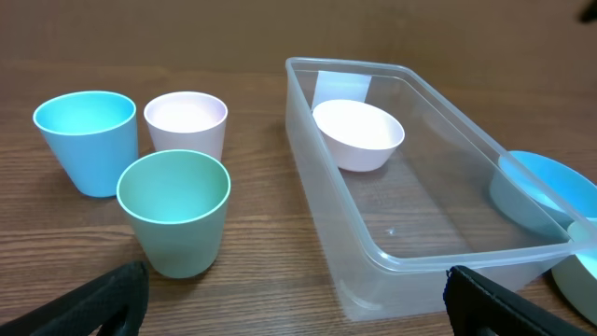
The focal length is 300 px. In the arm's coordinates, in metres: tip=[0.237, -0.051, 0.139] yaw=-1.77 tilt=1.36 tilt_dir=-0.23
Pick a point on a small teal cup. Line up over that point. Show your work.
Small teal cup: at (86, 121)
Where the gripper would land: below the picture
Error right in the picture: about -0.196 m
Error up in the picture: about 0.205 m
Picture right, in the arm's axes = (cos(yaw), sin(yaw)) = (cos(-1.77), sin(-1.77)) = (-0.198, -0.980)
Picture up, in the arm's axes = (-sin(yaw), cos(yaw)) = (0.980, -0.198)
Move = error right * picture right + error up * picture up = -0.196 * (-0.198, -0.980) + 0.205 * (0.980, -0.198) = (0.240, 0.151) m
Goal = tip + move = (0.237, -0.051) + (0.240, 0.151) = (0.477, 0.100) m
Distance to move = sqrt(0.240^2 + 0.151^2) = 0.284 m
Lined up already (within 0.02 m)? 0.284 >= 0.02, so no
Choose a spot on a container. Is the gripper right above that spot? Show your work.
Container: at (409, 220)
Where the gripper would land: below the picture
Error right in the picture: about 0.149 m
Error up in the picture: about 0.176 m
Picture right, in the arm's axes = (cos(yaw), sin(yaw)) = (cos(-1.77), sin(-1.77)) = (-0.198, -0.980)
Picture up, in the arm's axes = (-sin(yaw), cos(yaw)) = (0.980, -0.198)
Move = error right * picture right + error up * picture up = 0.149 * (-0.198, -0.980) + 0.176 * (0.980, -0.198) = (0.143, -0.181) m
Goal = tip + move = (0.237, -0.051) + (0.143, -0.181) = (0.380, -0.232) m
Distance to move = sqrt(0.143^2 + (-0.181)^2) = 0.231 m
Lined up (within 0.02 m)? 0.231 >= 0.02, so no
